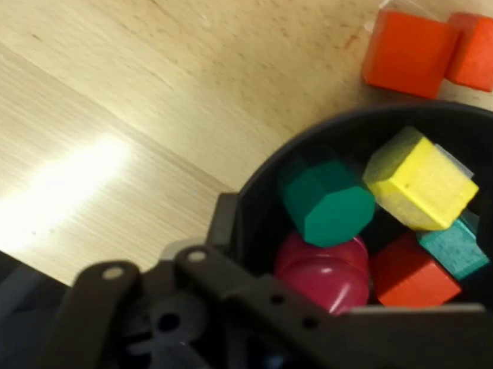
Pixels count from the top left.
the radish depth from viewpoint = 8.6 inches
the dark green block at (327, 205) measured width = 1.5 inches
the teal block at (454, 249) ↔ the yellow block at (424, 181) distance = 1.9 inches
